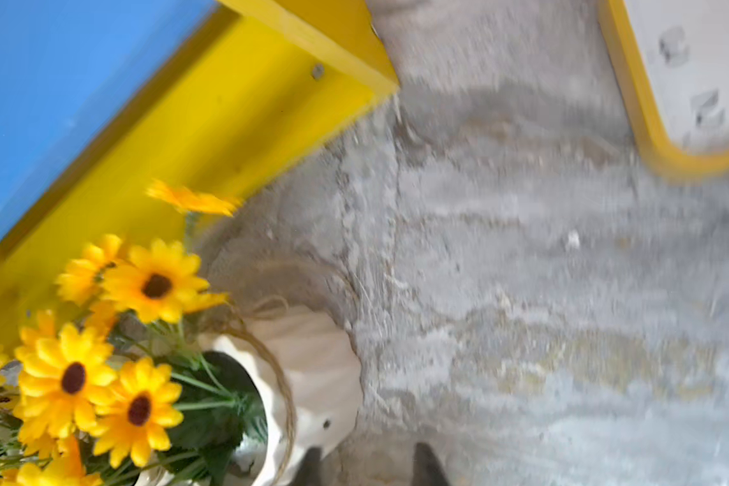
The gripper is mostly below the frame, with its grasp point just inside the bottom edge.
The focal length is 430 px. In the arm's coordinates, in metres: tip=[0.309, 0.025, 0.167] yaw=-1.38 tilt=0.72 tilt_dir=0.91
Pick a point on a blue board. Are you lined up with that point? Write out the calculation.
Blue board: at (28, 23)
Going straight down, the gripper lands at: (519, 344)
Offset right in the picture ≈ -0.187 m
Offset up in the picture ≈ 0.142 m
Picture right, in the arm's axes = (cos(yaw), sin(yaw)) = (cos(-1.38), sin(-1.38)) = (0.190, -0.982)
Picture up, in the arm's axes = (-sin(yaw), cos(yaw)) = (0.982, 0.190)
Move = offset right × picture right + offset up × picture up = -0.187 × (0.190, -0.982) + 0.142 × (0.982, 0.190) = (0.104, 0.211) m
New position = tip + move = (0.309, 0.025) + (0.104, 0.211) = (0.413, 0.236) m
Length of the move = √(0.104² + 0.211²) = 0.235 m
Lined up (within 0.02 m)? 0.235 ≥ 0.02, so no
